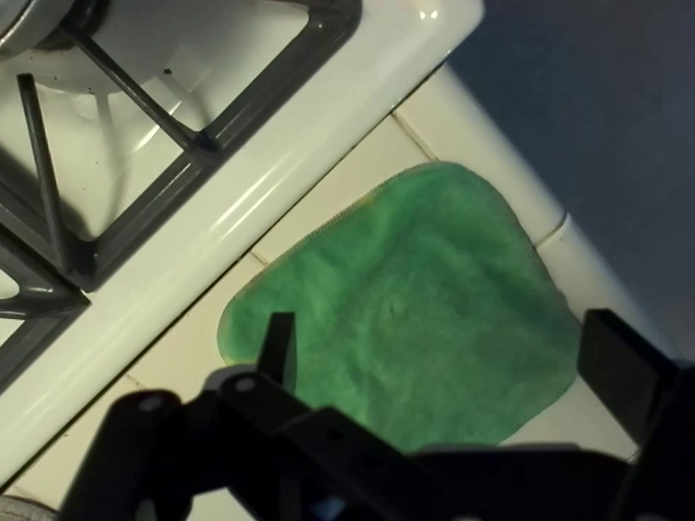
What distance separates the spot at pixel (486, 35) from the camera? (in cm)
Approximately 124.0 cm.
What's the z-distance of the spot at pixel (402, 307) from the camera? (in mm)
Estimated at 330 mm.
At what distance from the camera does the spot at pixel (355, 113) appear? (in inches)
12.0 in, roughly.
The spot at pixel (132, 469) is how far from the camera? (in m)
Roughly 0.088 m.
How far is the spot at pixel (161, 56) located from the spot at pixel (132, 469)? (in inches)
It comes to 10.8 in.
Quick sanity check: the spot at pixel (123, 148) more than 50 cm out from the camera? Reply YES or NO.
NO
